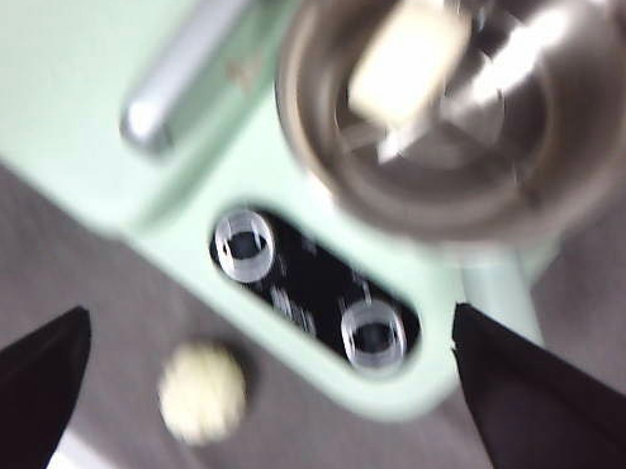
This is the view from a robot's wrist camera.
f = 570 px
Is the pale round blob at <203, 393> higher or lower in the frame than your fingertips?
Lower.

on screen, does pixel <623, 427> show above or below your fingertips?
Below.

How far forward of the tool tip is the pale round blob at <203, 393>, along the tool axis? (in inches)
7.1in.

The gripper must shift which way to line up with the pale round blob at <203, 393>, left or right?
Left.

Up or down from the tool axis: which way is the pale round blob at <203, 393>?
Down.

